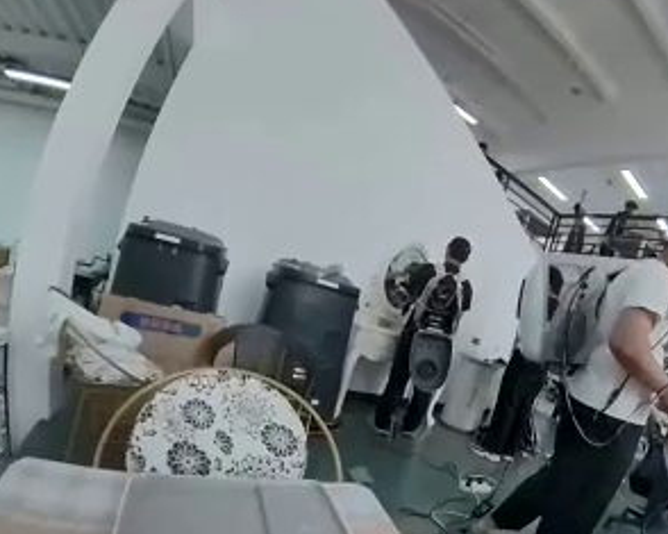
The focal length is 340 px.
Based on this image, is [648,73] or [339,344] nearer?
[339,344]

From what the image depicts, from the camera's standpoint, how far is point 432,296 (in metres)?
2.123

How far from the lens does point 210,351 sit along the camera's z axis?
5.583 feet

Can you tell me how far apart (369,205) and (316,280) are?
1057mm

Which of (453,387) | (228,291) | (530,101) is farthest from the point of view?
(530,101)

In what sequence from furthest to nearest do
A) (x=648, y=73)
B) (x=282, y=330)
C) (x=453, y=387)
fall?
1. (x=648, y=73)
2. (x=453, y=387)
3. (x=282, y=330)

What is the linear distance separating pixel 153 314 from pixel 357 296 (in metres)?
1.108

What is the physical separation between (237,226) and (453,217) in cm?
180.2

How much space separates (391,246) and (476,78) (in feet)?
17.461

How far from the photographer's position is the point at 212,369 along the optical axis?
84.3 centimetres

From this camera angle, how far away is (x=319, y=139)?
269.7 centimetres

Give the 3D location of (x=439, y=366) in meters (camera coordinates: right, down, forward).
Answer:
(0.705, 0.674, 2.209)

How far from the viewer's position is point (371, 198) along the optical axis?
111.28 inches

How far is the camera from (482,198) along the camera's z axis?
3164 mm

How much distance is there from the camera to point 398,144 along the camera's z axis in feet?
9.480

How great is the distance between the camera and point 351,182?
9.091 ft

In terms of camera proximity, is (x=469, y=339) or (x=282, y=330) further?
(x=469, y=339)

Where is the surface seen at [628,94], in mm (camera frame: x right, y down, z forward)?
(4593, -3383, 4470)

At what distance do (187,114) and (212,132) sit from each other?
21.8 cm

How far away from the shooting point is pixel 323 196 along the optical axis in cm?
271.6

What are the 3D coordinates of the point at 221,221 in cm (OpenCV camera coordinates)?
(-76.9, -32.1, 251.2)

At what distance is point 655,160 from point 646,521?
583.9 cm
